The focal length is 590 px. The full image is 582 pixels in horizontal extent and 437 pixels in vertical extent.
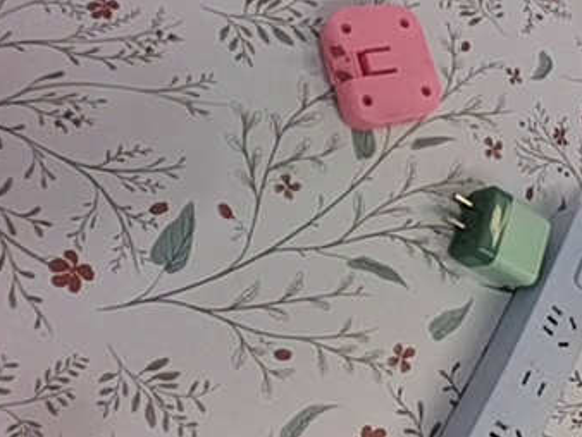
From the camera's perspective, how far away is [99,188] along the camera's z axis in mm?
256

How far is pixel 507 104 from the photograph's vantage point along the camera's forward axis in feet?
1.097

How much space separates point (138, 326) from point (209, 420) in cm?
5.3

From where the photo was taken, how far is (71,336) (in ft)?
0.798

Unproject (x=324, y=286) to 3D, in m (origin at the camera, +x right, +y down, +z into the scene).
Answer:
(0.016, 0.033, 0.283)

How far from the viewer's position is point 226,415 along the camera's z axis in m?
0.258

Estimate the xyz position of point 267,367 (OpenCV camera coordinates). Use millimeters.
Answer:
(-12, 69, 268)

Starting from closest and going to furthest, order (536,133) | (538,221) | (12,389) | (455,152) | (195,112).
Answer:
1. (12,389)
2. (195,112)
3. (538,221)
4. (455,152)
5. (536,133)

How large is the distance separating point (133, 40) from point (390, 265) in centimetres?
17.0

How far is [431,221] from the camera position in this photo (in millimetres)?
306

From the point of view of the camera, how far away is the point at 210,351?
261mm

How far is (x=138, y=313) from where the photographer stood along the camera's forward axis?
25.4 cm

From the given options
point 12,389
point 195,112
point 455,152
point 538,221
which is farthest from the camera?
point 455,152

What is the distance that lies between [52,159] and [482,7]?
0.879 feet

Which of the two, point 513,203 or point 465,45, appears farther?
point 465,45

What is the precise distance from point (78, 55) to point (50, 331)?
126 mm

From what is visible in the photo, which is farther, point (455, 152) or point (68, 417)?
point (455, 152)

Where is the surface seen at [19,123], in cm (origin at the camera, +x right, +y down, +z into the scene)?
(-12.5, -4.1, 24.8)

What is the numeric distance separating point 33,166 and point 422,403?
0.726 feet

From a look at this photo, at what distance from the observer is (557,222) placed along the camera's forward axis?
1.043ft

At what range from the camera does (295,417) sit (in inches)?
10.55

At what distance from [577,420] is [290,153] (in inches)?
9.36

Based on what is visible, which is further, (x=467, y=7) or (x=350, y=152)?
(x=467, y=7)
